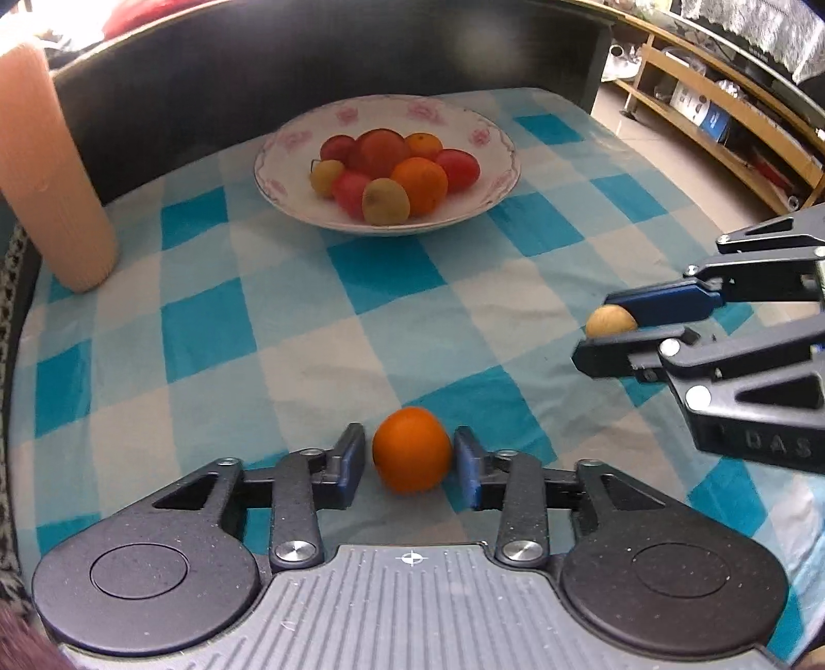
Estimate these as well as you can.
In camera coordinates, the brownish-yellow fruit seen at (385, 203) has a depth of 0.19 meters.
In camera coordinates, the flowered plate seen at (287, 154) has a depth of 0.24 meters.
